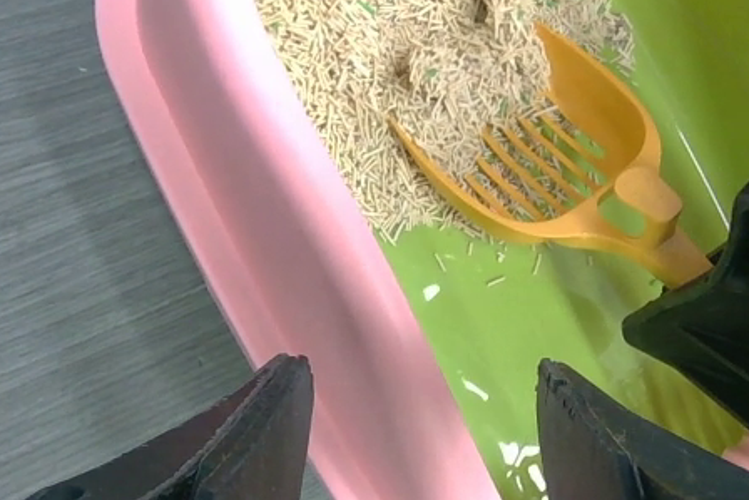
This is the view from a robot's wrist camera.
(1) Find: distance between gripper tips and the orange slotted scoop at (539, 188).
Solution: 7.5 inches
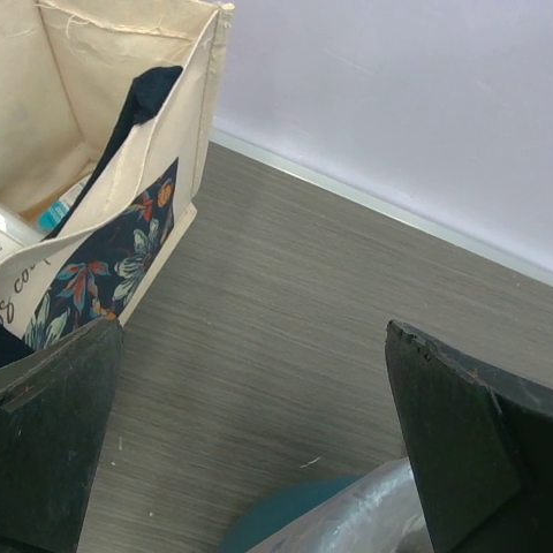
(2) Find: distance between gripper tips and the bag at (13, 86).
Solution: 12.7 inches
